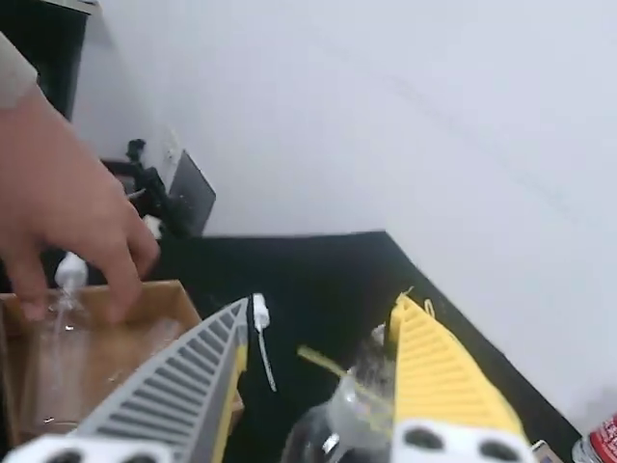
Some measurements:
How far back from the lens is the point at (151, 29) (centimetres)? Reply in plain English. The depth of the point at (151, 29) is 157.7 cm.
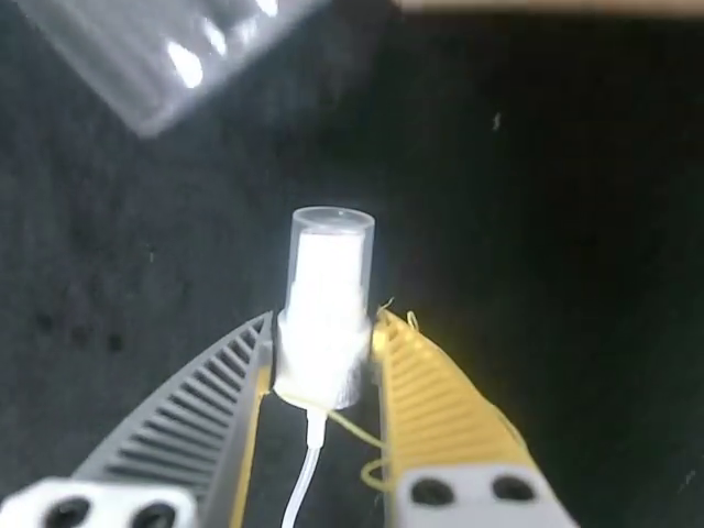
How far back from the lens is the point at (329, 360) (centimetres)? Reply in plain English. The depth of the point at (329, 360) is 11.6 cm.
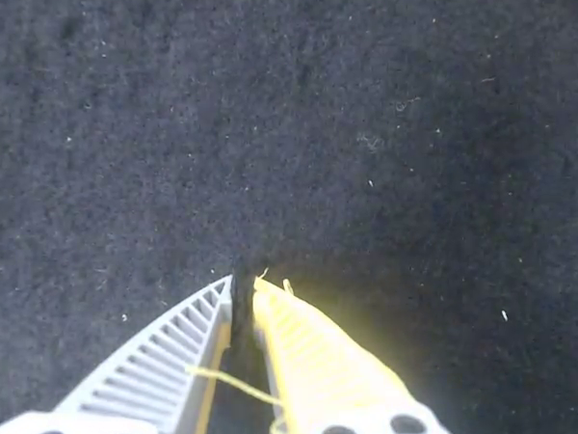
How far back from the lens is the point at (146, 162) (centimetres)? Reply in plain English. The depth of the point at (146, 162) is 13.9 cm.
